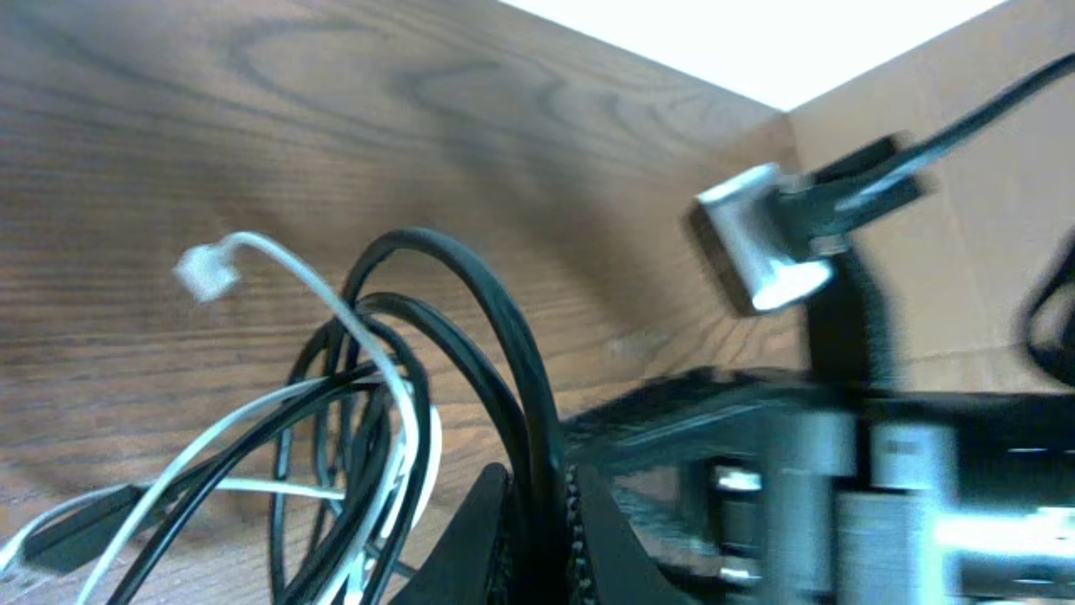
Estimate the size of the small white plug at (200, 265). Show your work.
Real span ~ 2.6 cm
Edges: (187, 250), (224, 291)
Apparent span = sqrt((224 - 187)**2 + (291 - 250)**2) = 55 px
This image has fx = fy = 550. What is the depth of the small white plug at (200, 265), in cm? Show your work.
Distance = focal length * real span / apparent span = 550 * 2.6 / 55 = 26.0 cm
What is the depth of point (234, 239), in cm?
27.8
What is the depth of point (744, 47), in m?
0.639
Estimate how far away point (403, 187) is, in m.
0.354
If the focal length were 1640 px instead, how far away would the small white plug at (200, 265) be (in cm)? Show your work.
Distance = focal length * real span / apparent span = 1640 * 2.6 / 55 = 77.5 cm
